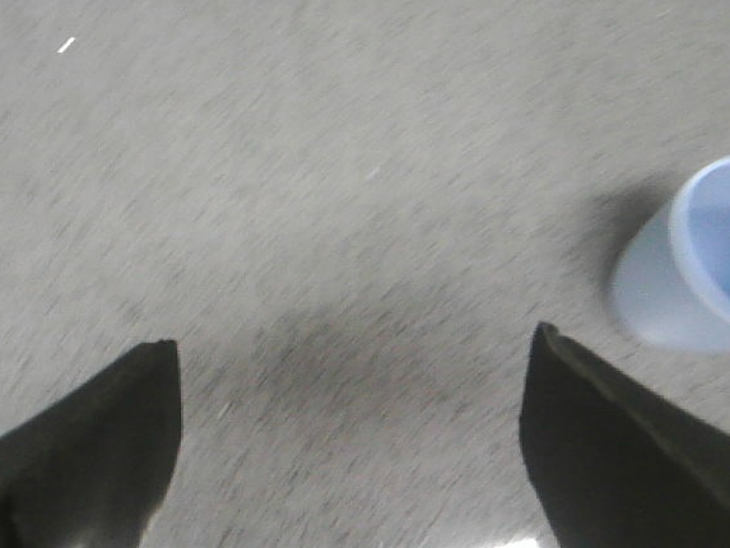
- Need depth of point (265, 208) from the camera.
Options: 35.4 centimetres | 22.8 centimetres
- 35.4 centimetres
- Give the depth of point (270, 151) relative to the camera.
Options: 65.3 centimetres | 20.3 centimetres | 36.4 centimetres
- 36.4 centimetres
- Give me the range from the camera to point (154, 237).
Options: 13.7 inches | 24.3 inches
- 13.7 inches
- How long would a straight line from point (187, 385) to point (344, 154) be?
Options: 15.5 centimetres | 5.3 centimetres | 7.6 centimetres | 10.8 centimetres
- 15.5 centimetres
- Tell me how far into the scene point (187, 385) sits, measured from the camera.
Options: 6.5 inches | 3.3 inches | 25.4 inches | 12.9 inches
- 12.9 inches
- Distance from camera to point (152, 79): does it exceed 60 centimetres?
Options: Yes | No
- No
